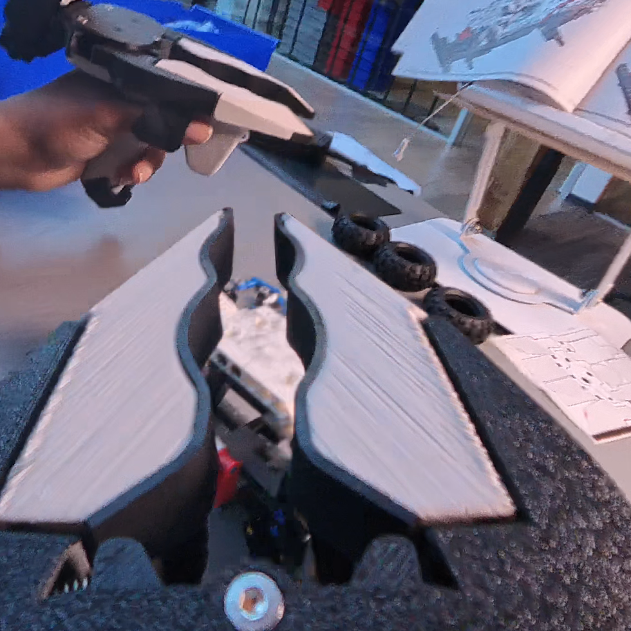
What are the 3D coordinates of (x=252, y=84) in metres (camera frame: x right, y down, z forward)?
(-0.045, -0.156, 0.331)

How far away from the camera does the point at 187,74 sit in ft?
0.922

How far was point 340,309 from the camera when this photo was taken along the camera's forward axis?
0.100 metres

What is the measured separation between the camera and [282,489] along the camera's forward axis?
20.1cm

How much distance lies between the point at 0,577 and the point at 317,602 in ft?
0.114

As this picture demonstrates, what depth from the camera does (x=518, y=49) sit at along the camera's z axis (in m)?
0.435

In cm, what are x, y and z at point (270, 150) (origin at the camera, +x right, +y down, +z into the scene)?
(-6.4, -22.2, 66.3)

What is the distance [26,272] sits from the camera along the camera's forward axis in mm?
323

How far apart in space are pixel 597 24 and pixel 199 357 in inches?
17.84

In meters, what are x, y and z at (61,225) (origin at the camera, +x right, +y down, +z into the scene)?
(-0.200, -0.071, 0.378)

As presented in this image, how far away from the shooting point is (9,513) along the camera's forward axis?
6.2 cm

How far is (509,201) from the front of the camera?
8.597 feet

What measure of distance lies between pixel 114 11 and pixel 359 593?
0.356m

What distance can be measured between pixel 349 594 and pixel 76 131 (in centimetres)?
31.4

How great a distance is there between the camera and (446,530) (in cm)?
6.8

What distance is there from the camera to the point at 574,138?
0.413 m
